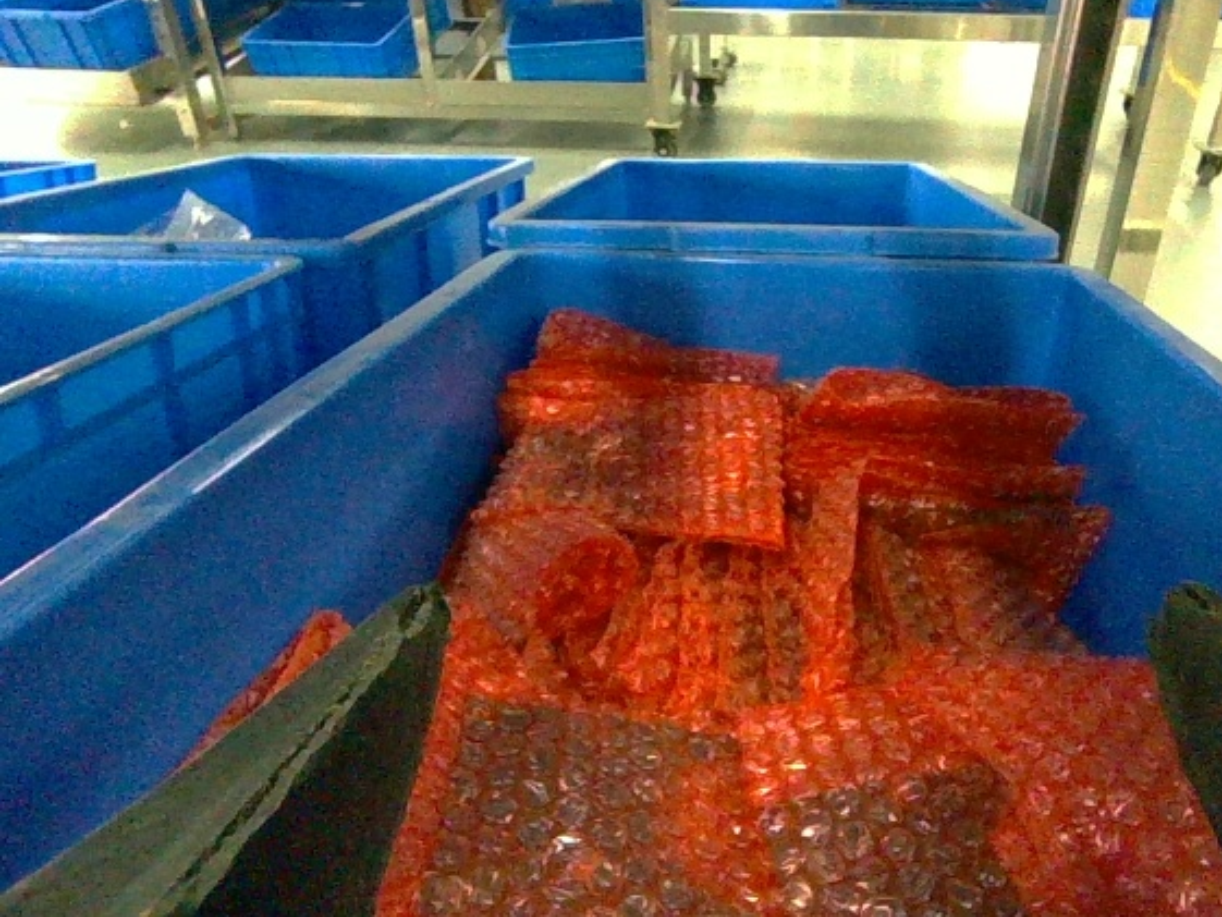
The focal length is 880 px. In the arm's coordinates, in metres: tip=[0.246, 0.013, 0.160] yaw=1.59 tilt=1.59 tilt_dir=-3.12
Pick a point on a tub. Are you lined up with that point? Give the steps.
Tub: pixel (1220, 462)
Going straight down, the gripper lands: below the image
Offset right in the image ≈ 0.176 m
Offset up in the image ≈ 0.196 m
Image right, in the arm's axes = (cos(yaw), sin(yaw)) = (cos(1.59), sin(1.59)) = (-0.019, 1.000)
Image up, in the arm's axes = (-sin(yaw), cos(yaw)) = (-1.000, -0.019)
Move = offset right × image right + offset up × image up = 0.176 × (-0.019, 1.000) + 0.196 × (-1.000, -0.019) = (-0.199, 0.172) m
Goal = tip + move = (0.246, 0.013) + (-0.199, 0.172) = (0.047, 0.185) m
Distance to move = √((-0.199)² + 0.172²) = 0.263 m
Lined up (within 0.02 m)? 0.263 ≥ 0.02, so no
